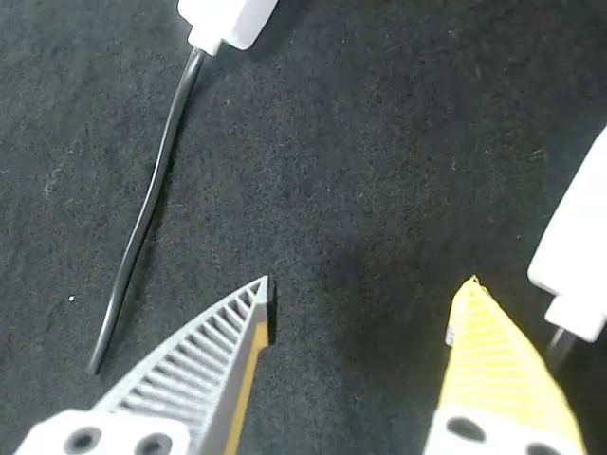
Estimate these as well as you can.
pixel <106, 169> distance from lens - 7.5 inches
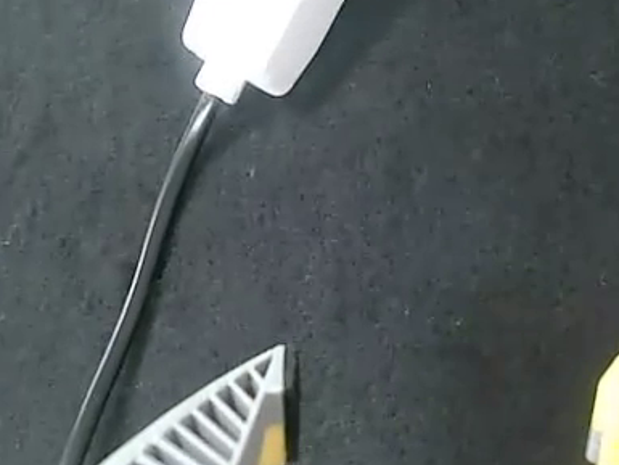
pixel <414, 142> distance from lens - 7.0 inches
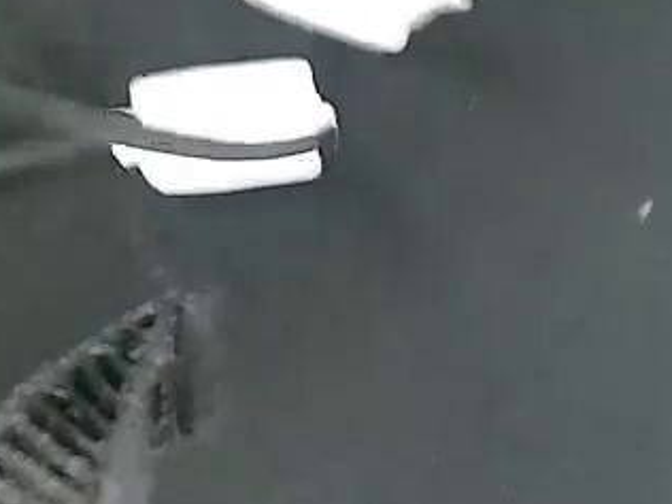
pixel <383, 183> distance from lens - 11.8 inches
